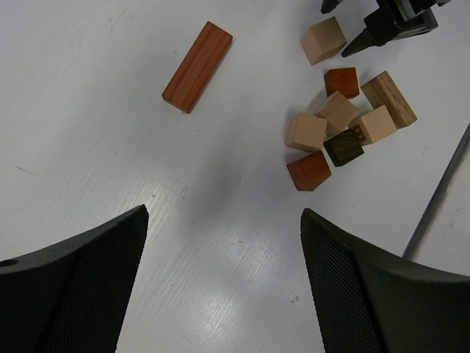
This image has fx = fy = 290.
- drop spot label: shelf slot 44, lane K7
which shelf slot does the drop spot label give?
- The label gives shelf slot 44.
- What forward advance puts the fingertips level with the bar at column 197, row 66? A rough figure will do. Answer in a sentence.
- Ignoring sideways offset, the bar at column 197, row 66 is ahead of the fingertips along the gripper's axis by 180 mm.
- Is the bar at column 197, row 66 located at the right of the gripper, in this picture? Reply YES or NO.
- NO
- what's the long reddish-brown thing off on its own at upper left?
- It's a rectangular wooden block.
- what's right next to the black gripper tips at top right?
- A light beige cube is next to the gripper tips.
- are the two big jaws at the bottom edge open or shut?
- Open, nothing between them
